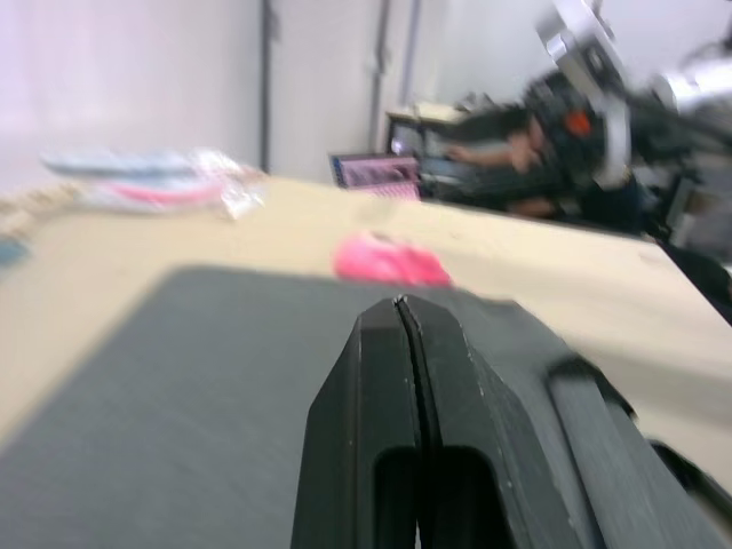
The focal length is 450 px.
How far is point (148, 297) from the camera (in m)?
0.329
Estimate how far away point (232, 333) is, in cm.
29.3
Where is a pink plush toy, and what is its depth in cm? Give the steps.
Pixel: (372, 257)
Opposite edges: (336, 254), (440, 265)
Size in pixels = √((440 - 336)² + (265 - 254)²) = 105 px
Real size ≈ 10.0 cm
Depth = focal length · real size / size in pixels = 450 · 10.0 / 105 = 42.9 cm
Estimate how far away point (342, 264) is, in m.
0.407
